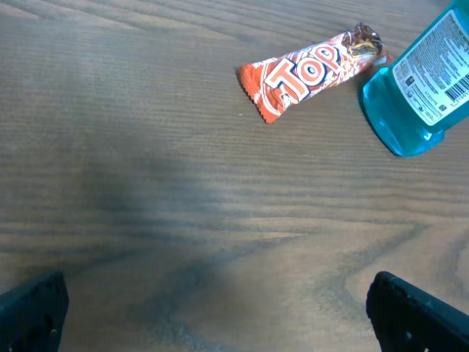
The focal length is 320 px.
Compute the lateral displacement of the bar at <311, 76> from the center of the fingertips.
Close to 8.0 cm right.
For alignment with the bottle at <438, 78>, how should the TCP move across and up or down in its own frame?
The gripper should go 15.8 cm right and 3.7 cm up.
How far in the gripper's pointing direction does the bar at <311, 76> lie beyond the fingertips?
20.1 cm along the approach axis.
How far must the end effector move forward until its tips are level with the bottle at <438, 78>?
Roughly 15.9 cm.
